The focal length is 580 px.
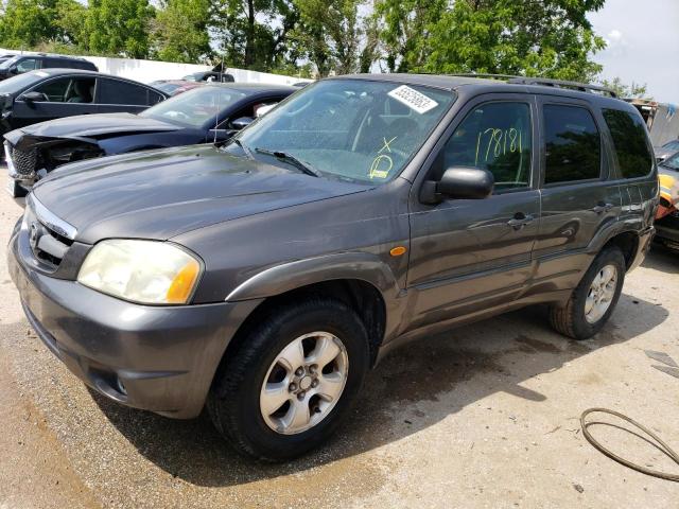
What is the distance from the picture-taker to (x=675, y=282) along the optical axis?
684 centimetres

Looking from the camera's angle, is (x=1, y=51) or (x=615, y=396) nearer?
(x=615, y=396)

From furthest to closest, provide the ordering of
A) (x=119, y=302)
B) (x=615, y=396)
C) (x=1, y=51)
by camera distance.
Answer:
(x=1, y=51)
(x=615, y=396)
(x=119, y=302)

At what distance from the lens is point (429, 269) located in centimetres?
298

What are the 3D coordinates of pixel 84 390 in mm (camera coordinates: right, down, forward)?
(-1351, 722, 3059)

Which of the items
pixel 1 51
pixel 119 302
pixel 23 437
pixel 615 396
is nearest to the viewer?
pixel 119 302

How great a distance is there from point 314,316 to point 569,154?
7.63 ft

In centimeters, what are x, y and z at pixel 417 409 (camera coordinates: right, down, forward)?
(44, 89, 329)

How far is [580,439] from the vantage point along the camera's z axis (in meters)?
3.19

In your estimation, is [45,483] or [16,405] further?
[16,405]

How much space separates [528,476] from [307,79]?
1306 inches

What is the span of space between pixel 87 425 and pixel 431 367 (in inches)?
82.7

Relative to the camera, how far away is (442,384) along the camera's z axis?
3.62 metres

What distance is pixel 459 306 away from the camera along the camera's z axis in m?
3.31

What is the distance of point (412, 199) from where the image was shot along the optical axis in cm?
286

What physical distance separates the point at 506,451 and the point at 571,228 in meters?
1.61

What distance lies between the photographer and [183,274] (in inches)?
84.9

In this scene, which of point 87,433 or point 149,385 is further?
point 87,433

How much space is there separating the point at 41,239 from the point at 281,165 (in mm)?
1210

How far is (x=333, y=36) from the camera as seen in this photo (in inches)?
1304

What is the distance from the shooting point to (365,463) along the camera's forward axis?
275cm

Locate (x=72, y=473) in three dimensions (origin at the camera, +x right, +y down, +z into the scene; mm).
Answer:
(-1137, 933, 2461)

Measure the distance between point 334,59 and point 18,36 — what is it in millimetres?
38260
